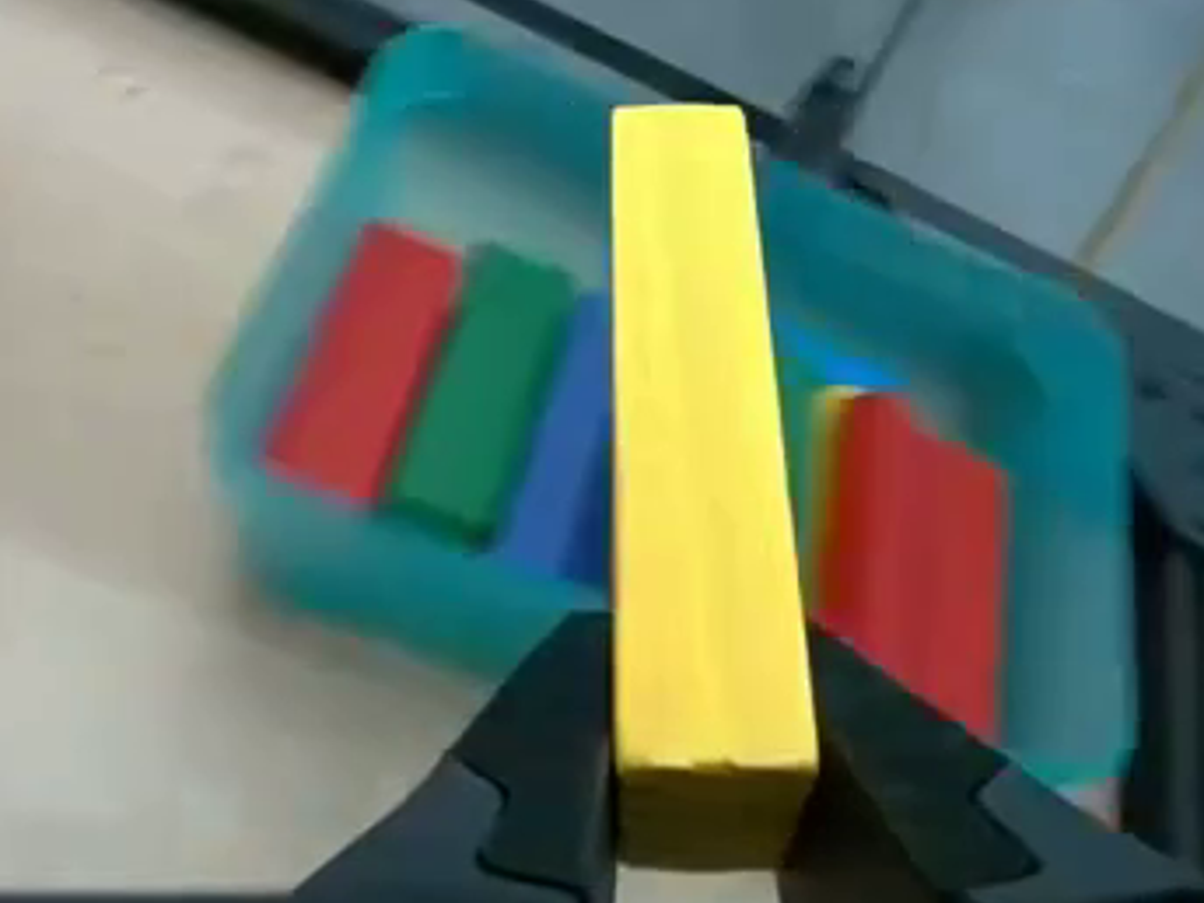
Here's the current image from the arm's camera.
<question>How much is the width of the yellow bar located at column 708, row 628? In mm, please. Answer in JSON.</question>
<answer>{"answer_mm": 14}</answer>
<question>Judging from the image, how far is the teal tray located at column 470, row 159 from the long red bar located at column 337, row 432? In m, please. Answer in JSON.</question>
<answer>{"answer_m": 0.083}</answer>
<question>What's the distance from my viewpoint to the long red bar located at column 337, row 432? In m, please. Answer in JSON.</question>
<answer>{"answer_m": 0.235}</answer>
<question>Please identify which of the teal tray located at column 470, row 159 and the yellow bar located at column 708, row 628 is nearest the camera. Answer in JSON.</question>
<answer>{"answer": "yellow bar"}</answer>
